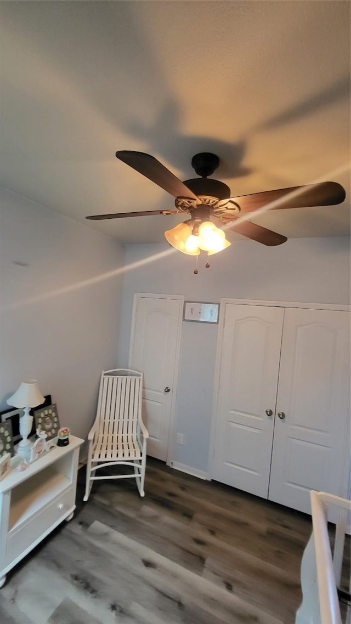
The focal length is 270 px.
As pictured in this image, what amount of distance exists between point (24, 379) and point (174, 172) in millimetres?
1938

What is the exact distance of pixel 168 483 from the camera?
2.79m

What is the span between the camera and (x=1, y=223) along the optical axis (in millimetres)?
1960

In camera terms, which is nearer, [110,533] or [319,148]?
[319,148]

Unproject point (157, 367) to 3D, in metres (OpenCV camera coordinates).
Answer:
(-0.21, 0.64, 3.15)

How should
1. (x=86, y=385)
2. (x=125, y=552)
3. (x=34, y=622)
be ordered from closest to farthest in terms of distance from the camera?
1. (x=34, y=622)
2. (x=125, y=552)
3. (x=86, y=385)

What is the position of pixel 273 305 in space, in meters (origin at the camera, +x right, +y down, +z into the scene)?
(0.94, -0.07, 2.61)

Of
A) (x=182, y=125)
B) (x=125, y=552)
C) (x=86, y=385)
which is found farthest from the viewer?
(x=86, y=385)

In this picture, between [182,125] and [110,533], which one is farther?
[110,533]

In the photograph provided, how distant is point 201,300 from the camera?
2934 mm

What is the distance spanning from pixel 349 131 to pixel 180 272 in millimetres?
2088

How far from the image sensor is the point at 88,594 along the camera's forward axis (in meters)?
1.66

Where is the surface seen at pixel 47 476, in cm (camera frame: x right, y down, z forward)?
(-105, 135, 222)

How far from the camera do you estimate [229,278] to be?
9.22 feet

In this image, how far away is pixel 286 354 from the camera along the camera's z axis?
8.36 feet

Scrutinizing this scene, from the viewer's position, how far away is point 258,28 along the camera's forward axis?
723 millimetres

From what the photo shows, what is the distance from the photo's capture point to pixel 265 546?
216 centimetres

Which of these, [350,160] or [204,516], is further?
[204,516]

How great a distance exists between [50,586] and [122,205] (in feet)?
8.33

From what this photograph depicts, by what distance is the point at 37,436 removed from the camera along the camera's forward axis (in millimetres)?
2182

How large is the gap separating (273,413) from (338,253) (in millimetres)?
1582

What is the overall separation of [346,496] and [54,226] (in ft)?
11.2

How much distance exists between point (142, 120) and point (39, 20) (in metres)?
0.42
